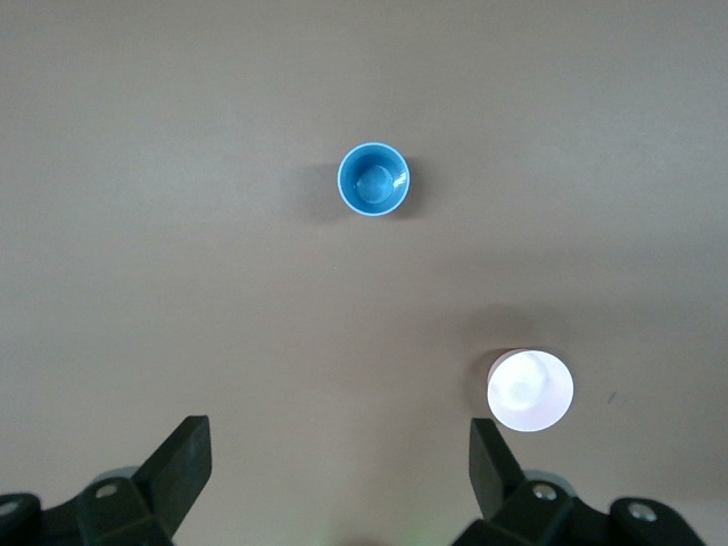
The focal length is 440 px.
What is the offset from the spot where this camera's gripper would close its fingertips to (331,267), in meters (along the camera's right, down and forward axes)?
(-0.041, -0.076, 0.463)

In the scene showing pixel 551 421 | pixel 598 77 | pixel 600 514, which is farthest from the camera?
pixel 551 421

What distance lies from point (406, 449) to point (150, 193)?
52.7 centimetres

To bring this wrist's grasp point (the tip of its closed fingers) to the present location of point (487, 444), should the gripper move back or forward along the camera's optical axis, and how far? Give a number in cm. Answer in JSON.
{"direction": "back", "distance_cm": 3.4}

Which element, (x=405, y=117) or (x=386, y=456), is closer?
(x=405, y=117)

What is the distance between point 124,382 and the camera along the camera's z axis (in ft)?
2.153

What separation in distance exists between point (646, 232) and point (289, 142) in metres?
0.514

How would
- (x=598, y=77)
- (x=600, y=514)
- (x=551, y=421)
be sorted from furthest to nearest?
(x=551, y=421) > (x=598, y=77) > (x=600, y=514)

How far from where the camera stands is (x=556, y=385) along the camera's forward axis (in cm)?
63.1

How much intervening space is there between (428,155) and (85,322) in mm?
550

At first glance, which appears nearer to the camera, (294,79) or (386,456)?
(294,79)

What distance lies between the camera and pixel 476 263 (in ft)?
2.048

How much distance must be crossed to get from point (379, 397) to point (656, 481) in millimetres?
450

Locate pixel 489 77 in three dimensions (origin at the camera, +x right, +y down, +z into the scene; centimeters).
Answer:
(16.3, -26.6, 58.4)

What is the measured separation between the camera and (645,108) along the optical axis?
0.588m

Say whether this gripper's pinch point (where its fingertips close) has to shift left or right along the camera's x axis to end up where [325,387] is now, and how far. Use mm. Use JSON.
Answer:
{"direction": "left", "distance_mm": 52}

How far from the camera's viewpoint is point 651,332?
0.638 meters

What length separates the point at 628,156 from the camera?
59.9 centimetres

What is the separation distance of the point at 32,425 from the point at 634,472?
0.926 m

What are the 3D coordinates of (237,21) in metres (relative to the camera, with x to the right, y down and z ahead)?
(-0.172, -0.338, 0.575)

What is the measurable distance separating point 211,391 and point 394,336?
0.287m

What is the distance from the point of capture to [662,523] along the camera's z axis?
92 mm

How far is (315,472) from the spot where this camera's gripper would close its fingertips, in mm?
568

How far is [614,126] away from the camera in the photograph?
0.592m

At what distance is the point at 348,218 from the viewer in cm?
61.6

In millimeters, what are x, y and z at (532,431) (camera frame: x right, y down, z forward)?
(241, 224, 640)

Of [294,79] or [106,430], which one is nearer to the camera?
[294,79]
